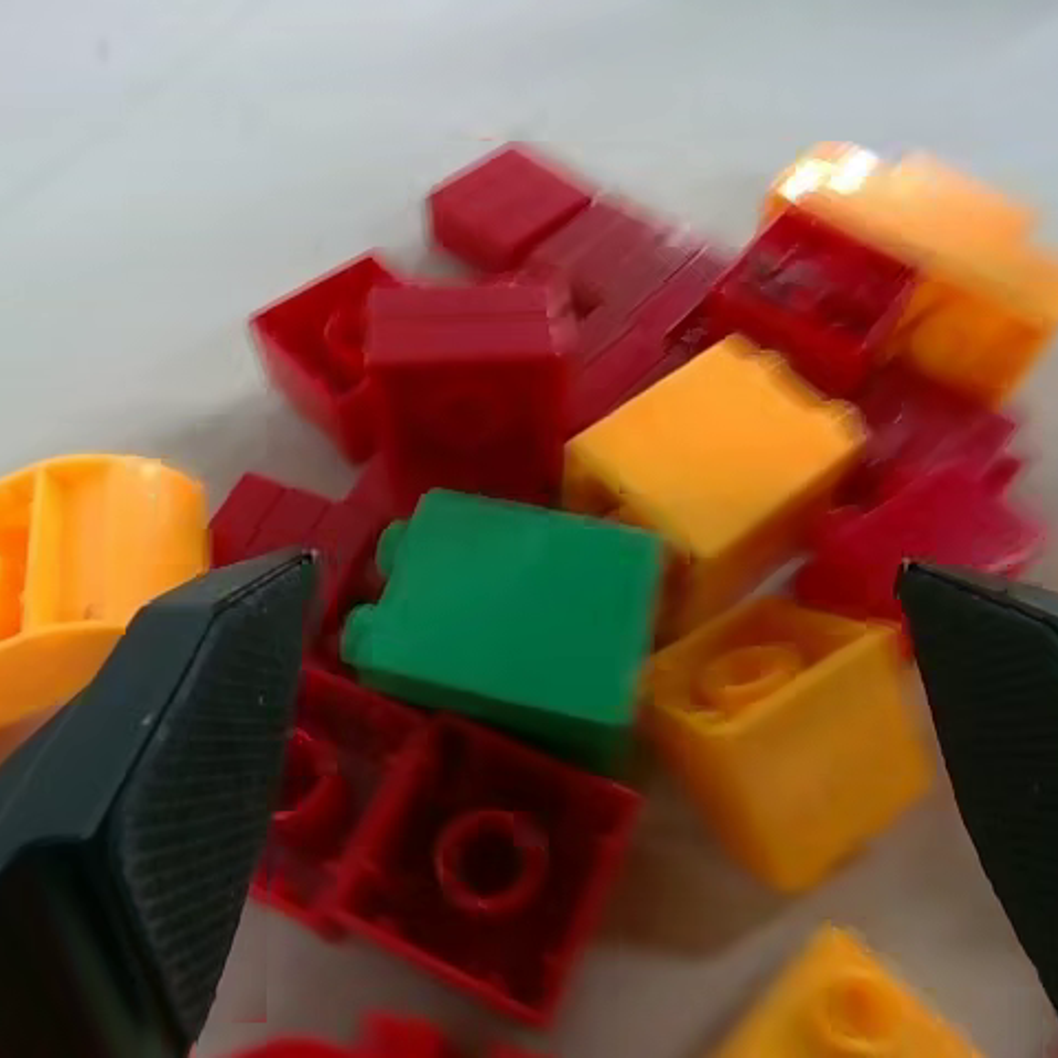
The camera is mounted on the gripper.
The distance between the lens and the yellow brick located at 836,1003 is 10.4 cm.
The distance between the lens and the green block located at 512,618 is 11.7 cm.
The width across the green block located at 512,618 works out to 3.6 cm.
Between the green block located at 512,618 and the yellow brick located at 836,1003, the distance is 6.2 cm.
